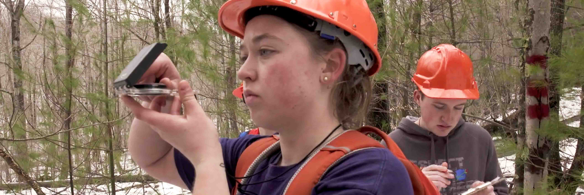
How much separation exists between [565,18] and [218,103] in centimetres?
428

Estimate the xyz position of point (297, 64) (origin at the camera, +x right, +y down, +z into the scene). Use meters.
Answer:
(0.01, -0.08, 1.03)

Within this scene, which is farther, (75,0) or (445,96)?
(75,0)

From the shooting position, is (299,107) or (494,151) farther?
(494,151)

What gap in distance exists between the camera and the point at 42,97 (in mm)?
4746

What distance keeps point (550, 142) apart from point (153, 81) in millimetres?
3775

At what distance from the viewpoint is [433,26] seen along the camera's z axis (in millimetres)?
4793

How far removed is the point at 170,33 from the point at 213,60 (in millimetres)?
662

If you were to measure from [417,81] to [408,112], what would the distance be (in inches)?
124

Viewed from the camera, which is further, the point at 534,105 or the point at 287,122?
the point at 534,105

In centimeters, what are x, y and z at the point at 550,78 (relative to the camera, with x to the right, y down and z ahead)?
(223, -16, 357)

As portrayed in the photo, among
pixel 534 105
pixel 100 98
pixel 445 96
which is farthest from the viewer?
pixel 100 98

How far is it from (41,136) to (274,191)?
14.7ft

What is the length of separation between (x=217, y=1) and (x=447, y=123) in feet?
11.5

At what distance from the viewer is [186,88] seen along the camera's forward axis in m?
1.03

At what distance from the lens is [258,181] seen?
1.16 metres

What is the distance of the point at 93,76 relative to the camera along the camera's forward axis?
4.79 m

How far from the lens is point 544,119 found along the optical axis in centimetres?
342

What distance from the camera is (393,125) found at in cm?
616

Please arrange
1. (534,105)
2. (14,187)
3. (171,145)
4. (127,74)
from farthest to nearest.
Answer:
(14,187), (534,105), (171,145), (127,74)

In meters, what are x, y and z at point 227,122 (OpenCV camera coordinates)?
(-0.82, 0.31, 5.27)

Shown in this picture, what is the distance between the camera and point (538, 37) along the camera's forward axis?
3.37 metres

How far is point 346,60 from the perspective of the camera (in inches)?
44.2
